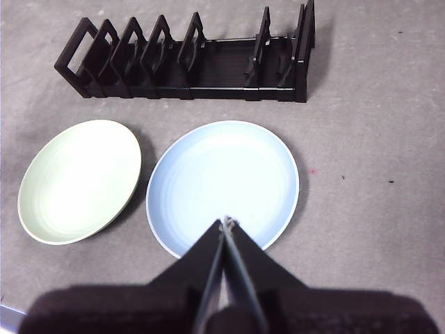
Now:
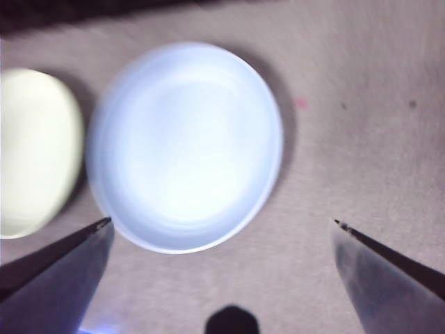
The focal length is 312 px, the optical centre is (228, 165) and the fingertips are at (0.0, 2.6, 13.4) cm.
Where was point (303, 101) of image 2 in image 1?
[313, 170]
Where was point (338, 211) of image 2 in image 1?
[336, 251]
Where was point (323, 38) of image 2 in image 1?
[331, 133]
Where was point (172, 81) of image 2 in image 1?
[219, 144]
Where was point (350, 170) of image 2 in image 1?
[345, 222]
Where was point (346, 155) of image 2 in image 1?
[344, 210]
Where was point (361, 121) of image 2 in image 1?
[355, 189]
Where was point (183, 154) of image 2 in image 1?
[220, 193]
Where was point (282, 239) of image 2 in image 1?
[291, 269]
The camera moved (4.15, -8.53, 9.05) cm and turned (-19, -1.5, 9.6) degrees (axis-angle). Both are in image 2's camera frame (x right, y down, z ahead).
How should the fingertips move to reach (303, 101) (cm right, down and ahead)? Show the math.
Match in image 1: (313, 170)
Lens distortion: small
With the camera's turn undone = (313, 170) rotated by (19, 1.5, -9.6) degrees = (318, 47)
Disparity in y = 47 − 101 = -54 px
Pixels from centre = 47 − 165 = -118 px
Depth = (focal length × move down − pixels from centre × move ahead) ÷ disparity = (312 × (-8.53) − (-118) × 9.05) ÷ (-54) = (-2661.36 − (-1067.9)) ÷ (-54) = -1593.46 ÷ (-54) = 29.5 cm
Right of the camera = (x − centre x) × depth ÷ focal length = (303 − 228) × 29.5 ÷ 312 = 7.1 cm
Down from the camera = (y − centre y) × depth ÷ focal length = (101 − 165) × 29.5 ÷ 312 = -6.1 cm
From the fingertips = (right, down, depth) − fingertips = (7.1, -6.1, 29.5) − (0.0, 2.6, 13.4) = (7.1, -8.7, 16.1) cm
Between the fingers? no
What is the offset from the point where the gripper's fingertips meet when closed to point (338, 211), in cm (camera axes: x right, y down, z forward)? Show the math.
Match in image 1: (336, 251)
Lens distortion: small
With the camera's turn undone = (336, 251) rotated by (19, 1.5, -9.6) degrees = (346, 127)
Disparity in y = 127 − 211 = -84 px
Pixels from centre = 127 − 165 = -38 px
Depth = (focal length × move down − pixels from centre × move ahead) ÷ disparity = (312 × (-8.53) − (-38) × 9.05) ÷ (-84) = (-2661.36 − (-343.9)) ÷ (-84) = -2317.46 ÷ (-84) = 27.6 cm
Right of the camera = (x − centre x) × depth ÷ focal length = (338 − 228) × 27.6 ÷ 312 = 9.7 cm
Down from the camera = (y − centre y) × depth ÷ focal length = (211 − 165) × 27.6 ÷ 312 = 4.1 cm
From the fingertips = (right, down, depth) − fingertips = (9.7, 4.1, 27.6) − (0.0, 2.6, 13.4) = (9.7, 1.5, 14.2) cm
Between the fingers? no
